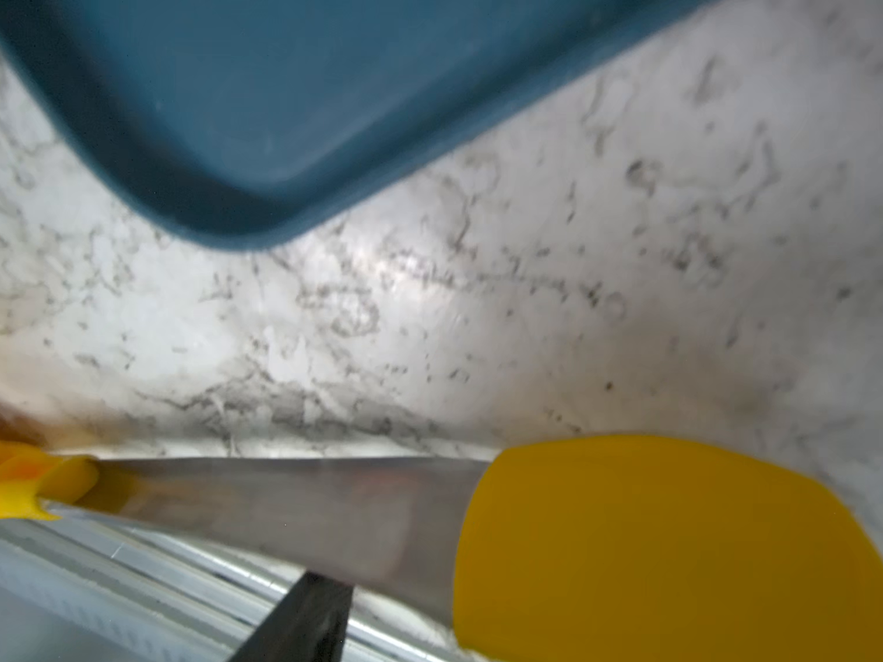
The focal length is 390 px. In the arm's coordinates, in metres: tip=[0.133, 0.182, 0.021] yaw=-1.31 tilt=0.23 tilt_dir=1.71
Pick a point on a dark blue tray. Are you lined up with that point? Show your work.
Dark blue tray: pixel (245, 115)
Spot straight below the gripper: (492, 515)
Gap right in the picture: about -0.049 m
Gap up in the picture: about 0.091 m
Picture right, in the arm's axes = (cos(yaw), sin(yaw)) = (cos(-1.31), sin(-1.31)) = (0.258, -0.966)
Picture up, in the arm's axes = (-sin(yaw), cos(yaw)) = (0.966, 0.258)
Move = gap right * picture right + gap up * picture up = -0.049 * (0.258, -0.966) + 0.091 * (0.966, 0.258) = (0.075, 0.071) m
Goal = tip + move = (0.133, 0.182) + (0.075, 0.071) = (0.208, 0.253) m
Length of the move = sqrt(0.075^2 + 0.071^2) = 0.103 m
Lined up (within 0.02 m)? 0.103 >= 0.02, so no
